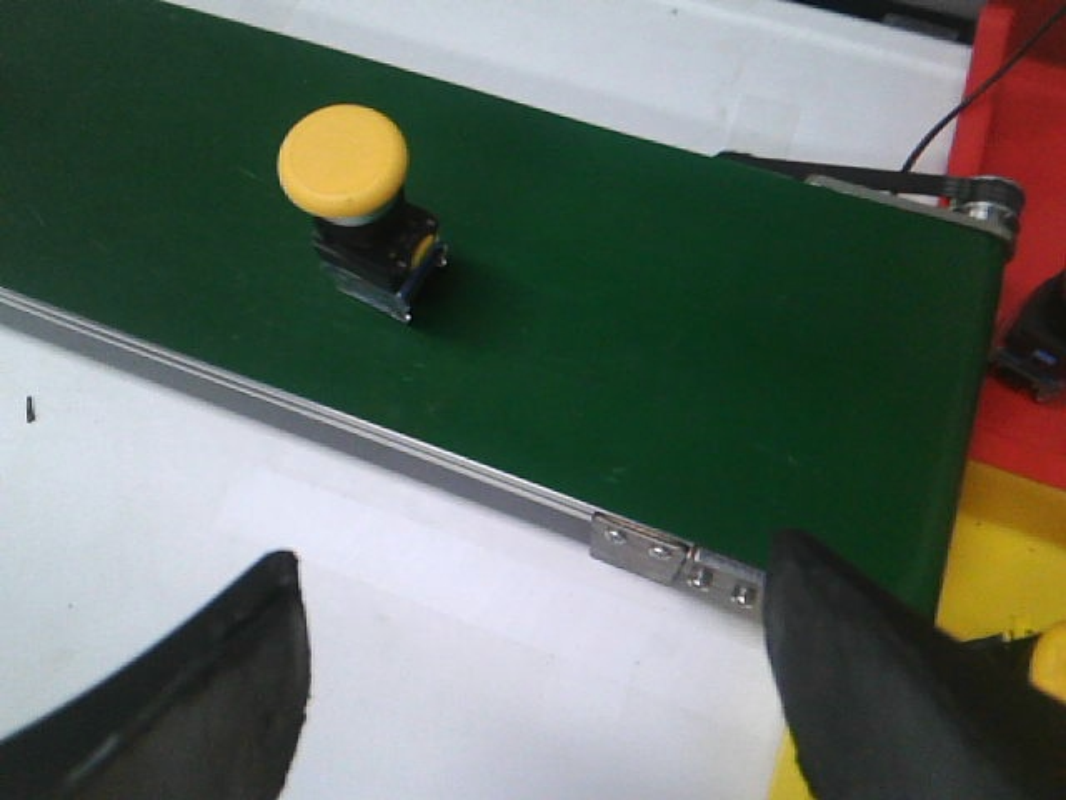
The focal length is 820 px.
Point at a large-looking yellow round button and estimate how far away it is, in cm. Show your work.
Pixel: (342, 157)
Opposite edges: (280, 148), (405, 175)
Size in pixels = √((405 - 280)² + (175 - 148)²) = 128 px
Physical size ≈ 3.6 cm
Distance from the camera = focal length · physical size / size in pixels = 820 · 3.6 / 128 = 23.1 cm
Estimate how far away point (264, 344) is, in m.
0.298
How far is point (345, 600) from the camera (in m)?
0.334
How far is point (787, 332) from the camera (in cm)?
29.2
